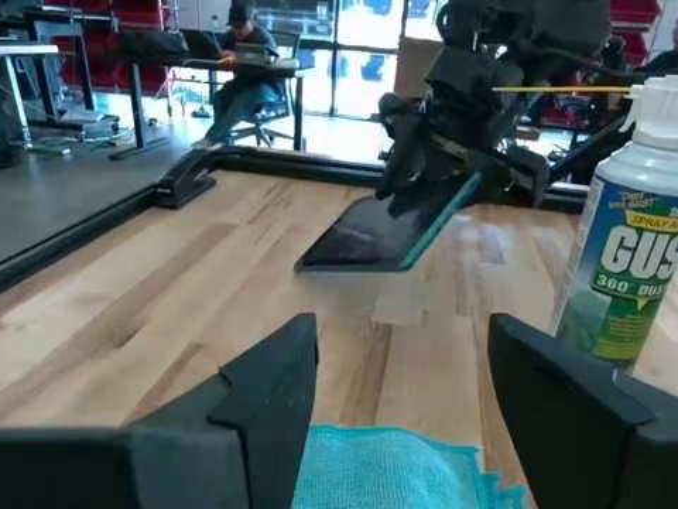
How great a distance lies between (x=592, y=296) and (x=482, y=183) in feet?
0.492

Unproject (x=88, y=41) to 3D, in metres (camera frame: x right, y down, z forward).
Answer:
(-2.326, -1.979, 4.385)

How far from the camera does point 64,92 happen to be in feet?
15.195

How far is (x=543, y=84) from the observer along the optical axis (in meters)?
0.387

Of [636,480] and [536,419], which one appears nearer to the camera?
[636,480]

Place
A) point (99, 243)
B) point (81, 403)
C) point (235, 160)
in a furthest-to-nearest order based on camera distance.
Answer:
point (235, 160) → point (99, 243) → point (81, 403)

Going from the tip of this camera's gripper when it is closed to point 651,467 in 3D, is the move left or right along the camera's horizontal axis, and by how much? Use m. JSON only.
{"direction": "right", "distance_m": 0.021}

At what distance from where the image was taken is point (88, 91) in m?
4.542

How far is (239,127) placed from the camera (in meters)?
3.500

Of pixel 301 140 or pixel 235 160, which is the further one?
pixel 301 140

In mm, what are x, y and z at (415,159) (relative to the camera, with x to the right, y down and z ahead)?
(74, -91, 434)

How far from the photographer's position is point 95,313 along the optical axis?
1.317 ft

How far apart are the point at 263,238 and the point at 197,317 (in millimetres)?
174

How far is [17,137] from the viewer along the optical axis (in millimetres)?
4186

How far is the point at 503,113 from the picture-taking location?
0.381m

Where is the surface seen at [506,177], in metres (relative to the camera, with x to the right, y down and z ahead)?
(0.149, -0.068, 0.399)

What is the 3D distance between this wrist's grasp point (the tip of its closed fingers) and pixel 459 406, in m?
0.230

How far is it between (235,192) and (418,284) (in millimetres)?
356

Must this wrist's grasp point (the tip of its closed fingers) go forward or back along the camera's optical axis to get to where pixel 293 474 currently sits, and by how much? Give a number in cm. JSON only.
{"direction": "back", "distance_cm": 2.5}

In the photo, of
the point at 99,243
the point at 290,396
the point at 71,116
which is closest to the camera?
the point at 290,396

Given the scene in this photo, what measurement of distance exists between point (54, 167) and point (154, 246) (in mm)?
3996

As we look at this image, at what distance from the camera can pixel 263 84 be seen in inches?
132.46

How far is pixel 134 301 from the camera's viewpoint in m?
0.419

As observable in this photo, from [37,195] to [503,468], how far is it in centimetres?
373.7

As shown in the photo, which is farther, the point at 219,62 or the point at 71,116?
the point at 71,116

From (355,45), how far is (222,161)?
2.930 meters

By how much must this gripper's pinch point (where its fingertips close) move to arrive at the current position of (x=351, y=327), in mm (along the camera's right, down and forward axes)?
(-6, 43, 286)
